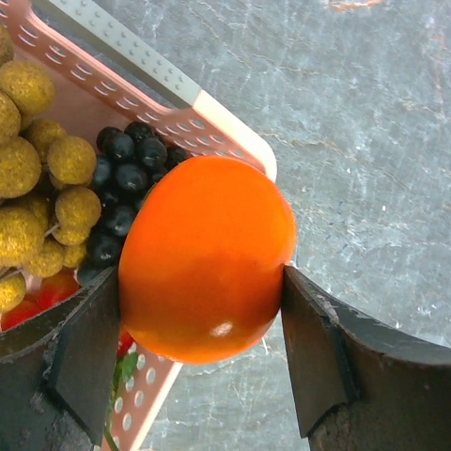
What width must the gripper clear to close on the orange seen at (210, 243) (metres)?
0.057 metres
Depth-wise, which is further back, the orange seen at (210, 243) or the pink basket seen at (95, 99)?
the pink basket
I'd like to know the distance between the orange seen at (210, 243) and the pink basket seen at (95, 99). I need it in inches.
6.0 inches
